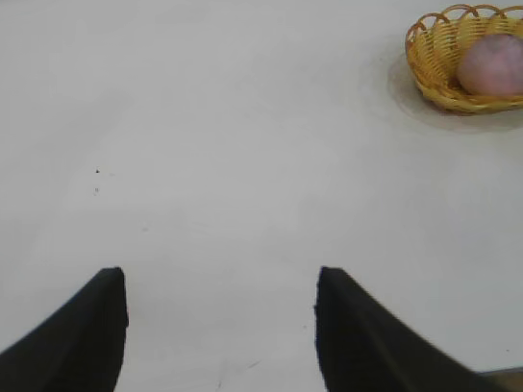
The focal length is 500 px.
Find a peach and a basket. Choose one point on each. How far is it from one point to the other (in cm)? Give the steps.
Peach: pixel (490, 67), depth ≈ 43.2 cm
Basket: pixel (435, 54), depth ≈ 47.5 cm
Gap in the image plane ≈ 3.8 cm
Depth gap = 47.5 − 43.2 = 4.3 cm
Straight-line distance = √(gap in the image plane² + depth gap²) = √(3.8² + 4.3²) = 5.7 cm
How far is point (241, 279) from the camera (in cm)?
37.1
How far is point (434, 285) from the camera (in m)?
0.366
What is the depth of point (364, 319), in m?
0.095
